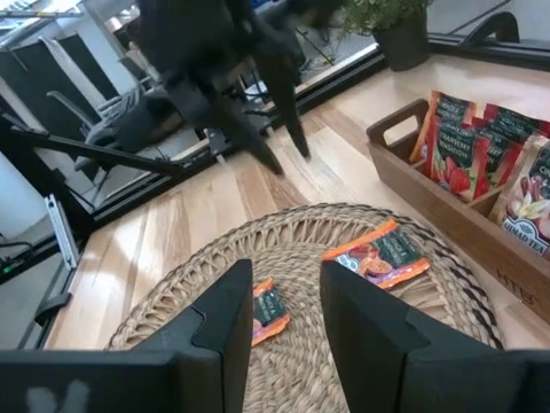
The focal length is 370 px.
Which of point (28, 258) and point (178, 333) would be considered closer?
point (178, 333)

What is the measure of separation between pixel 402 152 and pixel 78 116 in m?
3.424

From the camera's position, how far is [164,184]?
711 mm

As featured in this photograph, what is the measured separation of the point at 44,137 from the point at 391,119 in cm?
57.4

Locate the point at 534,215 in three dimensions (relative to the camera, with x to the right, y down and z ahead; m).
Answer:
(0.160, 0.005, 0.239)

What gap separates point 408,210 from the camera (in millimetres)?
368

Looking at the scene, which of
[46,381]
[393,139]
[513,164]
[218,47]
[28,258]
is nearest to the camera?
[46,381]

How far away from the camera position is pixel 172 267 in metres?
0.474

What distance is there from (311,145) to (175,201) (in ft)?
0.831

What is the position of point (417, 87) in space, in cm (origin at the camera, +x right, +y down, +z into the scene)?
(21.2, -17.7, 56.8)

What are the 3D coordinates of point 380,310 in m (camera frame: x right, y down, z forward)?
(0.021, 0.020, 0.075)

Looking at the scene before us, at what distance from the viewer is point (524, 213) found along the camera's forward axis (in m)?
0.245

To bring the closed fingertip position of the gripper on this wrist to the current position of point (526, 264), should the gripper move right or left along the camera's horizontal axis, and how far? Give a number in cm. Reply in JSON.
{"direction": "right", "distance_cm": 14.1}

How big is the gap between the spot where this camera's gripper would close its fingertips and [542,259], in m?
0.179

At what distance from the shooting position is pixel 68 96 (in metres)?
3.231

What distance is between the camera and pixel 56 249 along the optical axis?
2.324 ft

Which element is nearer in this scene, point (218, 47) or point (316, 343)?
point (218, 47)

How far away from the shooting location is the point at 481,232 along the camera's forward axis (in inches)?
10.10

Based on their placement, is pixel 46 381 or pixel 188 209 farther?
pixel 188 209

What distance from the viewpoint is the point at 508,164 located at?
0.908 ft

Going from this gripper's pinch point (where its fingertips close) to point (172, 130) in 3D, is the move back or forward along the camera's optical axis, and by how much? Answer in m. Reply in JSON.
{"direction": "forward", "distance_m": 0.151}

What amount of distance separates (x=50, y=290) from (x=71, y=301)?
0.205 feet

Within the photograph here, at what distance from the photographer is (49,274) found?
0.649m

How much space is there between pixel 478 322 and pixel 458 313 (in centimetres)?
1.3

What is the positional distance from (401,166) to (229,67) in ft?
0.620

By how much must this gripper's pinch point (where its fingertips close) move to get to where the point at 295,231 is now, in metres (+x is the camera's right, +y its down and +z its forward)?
(0.018, 0.008, 0.309)

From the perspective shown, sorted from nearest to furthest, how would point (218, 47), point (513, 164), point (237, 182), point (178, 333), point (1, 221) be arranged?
point (178, 333)
point (218, 47)
point (513, 164)
point (237, 182)
point (1, 221)
